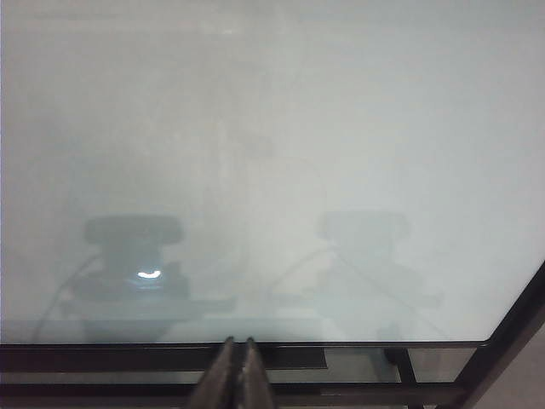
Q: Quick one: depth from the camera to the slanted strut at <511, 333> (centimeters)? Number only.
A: 52
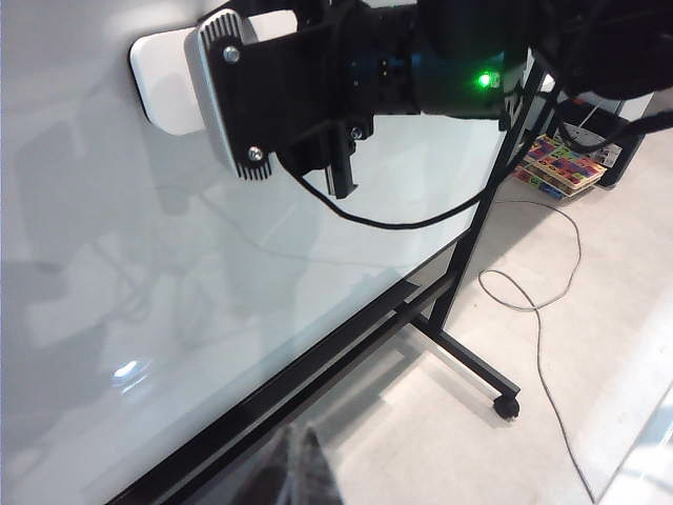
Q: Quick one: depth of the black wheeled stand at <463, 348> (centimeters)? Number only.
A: 137
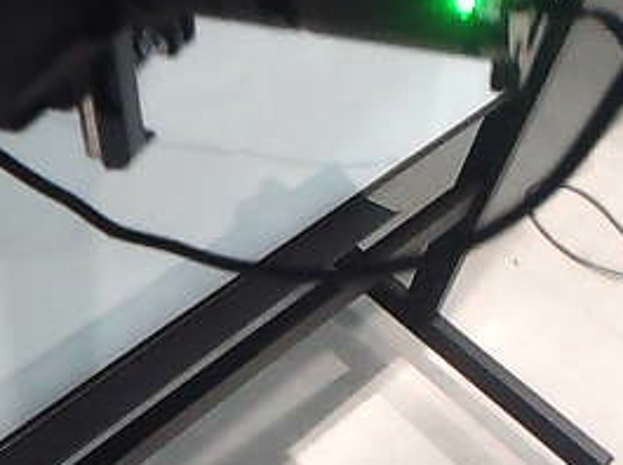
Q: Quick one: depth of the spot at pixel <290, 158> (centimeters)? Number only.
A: 74
